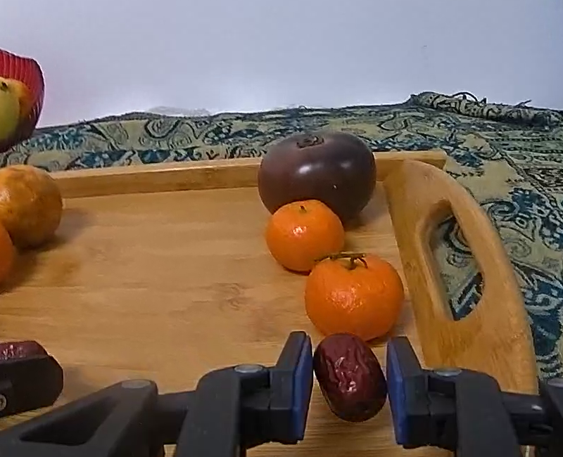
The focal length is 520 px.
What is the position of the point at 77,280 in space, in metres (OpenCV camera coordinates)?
(-0.111, 0.028, 0.267)

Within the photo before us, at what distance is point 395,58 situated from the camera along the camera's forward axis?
25.96 inches

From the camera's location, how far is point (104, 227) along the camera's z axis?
31.8 centimetres

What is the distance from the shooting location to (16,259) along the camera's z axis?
29.3cm

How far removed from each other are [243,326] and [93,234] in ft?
0.447

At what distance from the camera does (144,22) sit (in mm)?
660

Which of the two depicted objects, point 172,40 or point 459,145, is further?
point 172,40

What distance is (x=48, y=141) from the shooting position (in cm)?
48.7

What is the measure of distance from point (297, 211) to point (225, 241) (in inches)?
2.21

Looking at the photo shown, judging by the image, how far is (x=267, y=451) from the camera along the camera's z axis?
0.167 meters

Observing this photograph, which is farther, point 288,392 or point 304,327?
point 304,327

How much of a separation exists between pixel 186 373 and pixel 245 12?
55.8 cm

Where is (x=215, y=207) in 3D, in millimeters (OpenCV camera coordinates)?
(-41, -13, 327)

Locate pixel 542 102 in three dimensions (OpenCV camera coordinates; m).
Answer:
(0.369, -0.182, 0.667)

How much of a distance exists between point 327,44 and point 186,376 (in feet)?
1.820

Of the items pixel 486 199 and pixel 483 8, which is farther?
pixel 483 8

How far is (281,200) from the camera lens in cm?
28.1

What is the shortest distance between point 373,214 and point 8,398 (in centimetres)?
22.1

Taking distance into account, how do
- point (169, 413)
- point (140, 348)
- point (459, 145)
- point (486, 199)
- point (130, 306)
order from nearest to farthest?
point (169, 413) < point (140, 348) < point (130, 306) < point (486, 199) < point (459, 145)

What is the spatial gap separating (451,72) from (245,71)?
278 millimetres

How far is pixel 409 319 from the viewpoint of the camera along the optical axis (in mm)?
219

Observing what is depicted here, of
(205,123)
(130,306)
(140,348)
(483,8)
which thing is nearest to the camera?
(140,348)

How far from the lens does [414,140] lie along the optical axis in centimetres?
44.9
